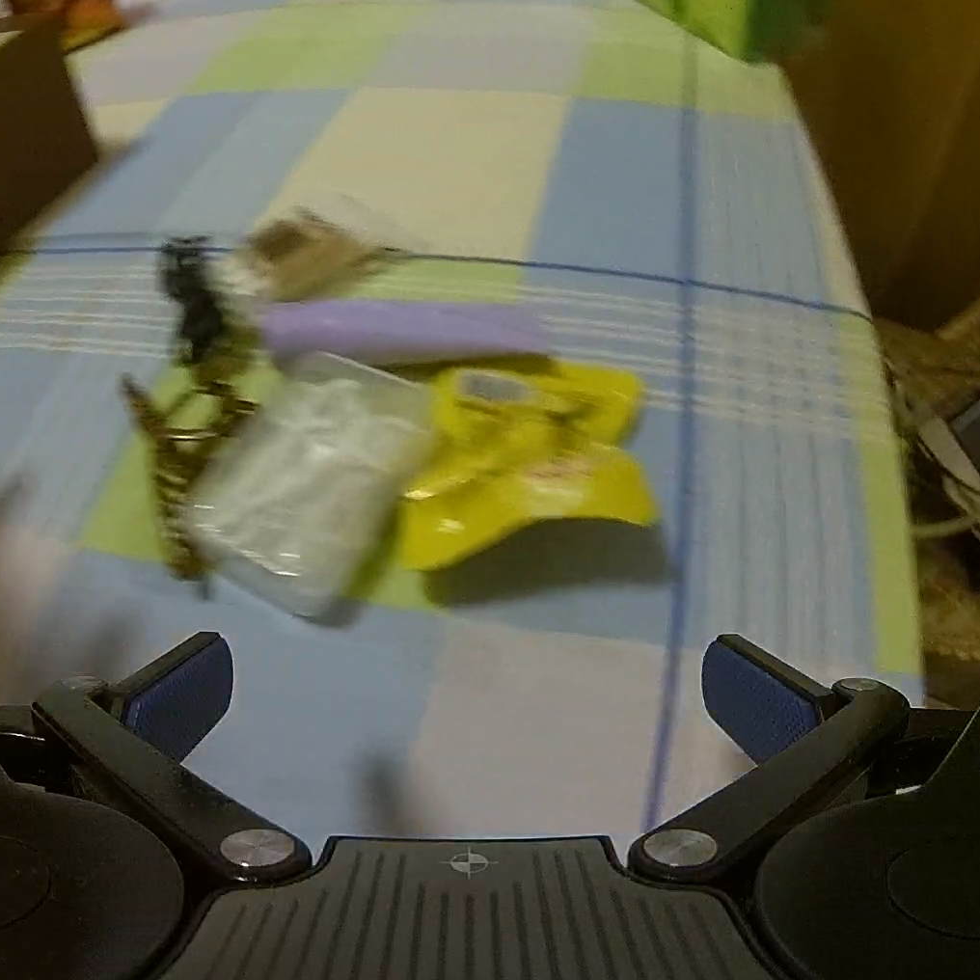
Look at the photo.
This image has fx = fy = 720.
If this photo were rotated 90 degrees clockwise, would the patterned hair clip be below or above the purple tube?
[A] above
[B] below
[A]

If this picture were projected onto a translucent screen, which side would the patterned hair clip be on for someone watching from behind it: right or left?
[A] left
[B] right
[B]

